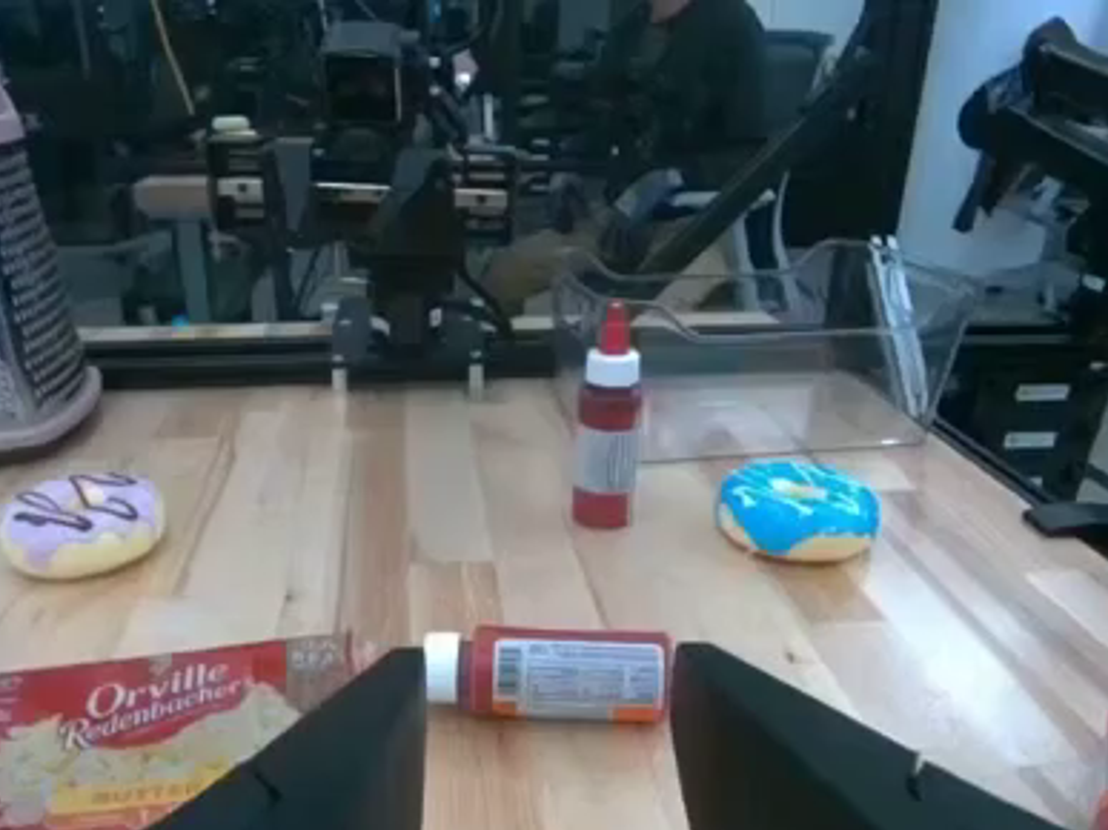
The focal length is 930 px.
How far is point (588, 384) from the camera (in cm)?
49.0
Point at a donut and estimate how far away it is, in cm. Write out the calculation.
Pixel: (797, 513)
Edges: (717, 512), (877, 512)
Size in pixels = 877 - 717 = 160 px
True size: about 8.1 cm
Distance = focal length * true size / size in pixels = 930 * 8.1 / 160 = 47.1 cm
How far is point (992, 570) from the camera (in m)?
0.474
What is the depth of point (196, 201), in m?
1.970
